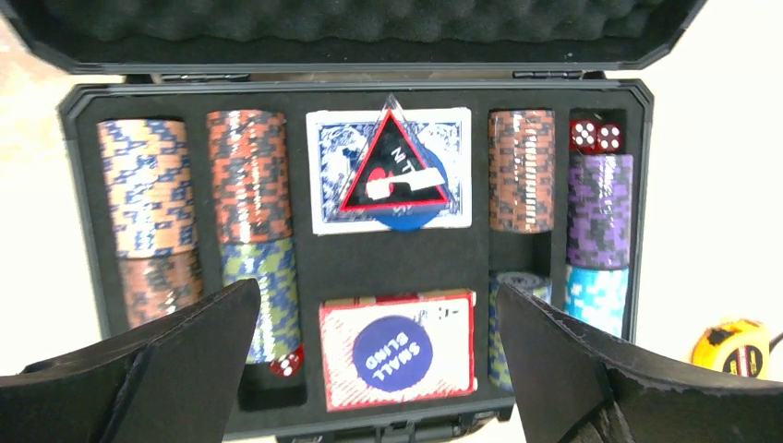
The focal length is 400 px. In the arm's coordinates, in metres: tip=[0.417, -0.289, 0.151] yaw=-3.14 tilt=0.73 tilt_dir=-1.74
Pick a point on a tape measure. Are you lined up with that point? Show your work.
Tape measure: at (735, 345)
Spot straight below the gripper: (361, 247)
Gap right in the picture ≈ 0.315 m
Gap up in the picture ≈ -0.097 m
Picture right, in the arm's axes = (cos(yaw), sin(yaw)) = (cos(-3.14), sin(-3.14)) = (-1.000, -0.002)
Picture up, in the arm's axes = (-sin(yaw), cos(yaw)) = (0.002, -1.000)
Move = gap right * picture right + gap up * picture up = 0.315 * (-1.000, -0.002) + (-0.097) * (0.002, -1.000) = (-0.315, 0.096) m
Target = tip + move = (0.417, -0.289) + (-0.315, 0.096) = (0.102, -0.193) m
Distance to move = sqrt((-0.315)^2 + 0.096^2) = 0.329 m
Lined up (within 0.02 m)? 0.329 >= 0.02, so no
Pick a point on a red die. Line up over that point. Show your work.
Red die: at (583, 126)
Spot straight below the gripper: (361, 247)
Gap right in the picture ≈ 0.138 m
Gap up in the picture ≈ 0.073 m
Picture right, in the arm's axes = (cos(yaw), sin(yaw)) = (cos(-3.14), sin(-3.14)) = (-1.000, -0.002)
Picture up, in the arm's axes = (-sin(yaw), cos(yaw)) = (0.002, -1.000)
Move = gap right * picture right + gap up * picture up = 0.138 * (-1.000, -0.002) + 0.073 * (0.002, -1.000) = (-0.138, -0.073) m
Target = tip + move = (0.417, -0.289) + (-0.138, -0.073) = (0.279, -0.362) m
Distance to move = sqrt((-0.138)^2 + (-0.073)^2) = 0.156 m
Lined up to begin with (within 0.02 m)? 0.156 >= 0.02, so no
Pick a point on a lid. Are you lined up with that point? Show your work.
Lid: at (93, 36)
Spot straight below the gripper: (361, 247)
Gap right in the picture ≈ -0.131 m
Gap up in the picture ≈ 0.108 m
Picture right, in the arm's axes = (cos(yaw), sin(yaw)) = (cos(-3.14), sin(-3.14)) = (-1.000, -0.002)
Picture up, in the arm's axes = (-sin(yaw), cos(yaw)) = (0.002, -1.000)
Move = gap right * picture right + gap up * picture up = -0.131 * (-1.000, -0.002) + 0.108 * (0.002, -1.000) = (0.131, -0.108) m
Target = tip + move = (0.417, -0.289) + (0.131, -0.108) = (0.548, -0.397) m
Distance to move = sqrt(0.131^2 + (-0.108)^2) = 0.170 m
Lined up (within 0.02 m)? 0.170 >= 0.02, so no
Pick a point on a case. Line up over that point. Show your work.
Case: at (292, 57)
Spot straight below the gripper: (361, 247)
Gap right in the picture ≈ -0.036 m
Gap up in the picture ≈ 0.102 m
Picture right, in the arm's axes = (cos(yaw), sin(yaw)) = (cos(-3.14), sin(-3.14)) = (-1.000, -0.002)
Picture up, in the arm's axes = (-sin(yaw), cos(yaw)) = (0.002, -1.000)
Move = gap right * picture right + gap up * picture up = -0.036 * (-1.000, -0.002) + 0.102 * (0.002, -1.000) = (0.036, -0.102) m
Target = tip + move = (0.417, -0.289) + (0.036, -0.102) = (0.453, -0.391) m
Distance to move = sqrt(0.036^2 + (-0.102)^2) = 0.108 m
Lined up to begin with (within 0.02 m)? 0.108 >= 0.02, so no
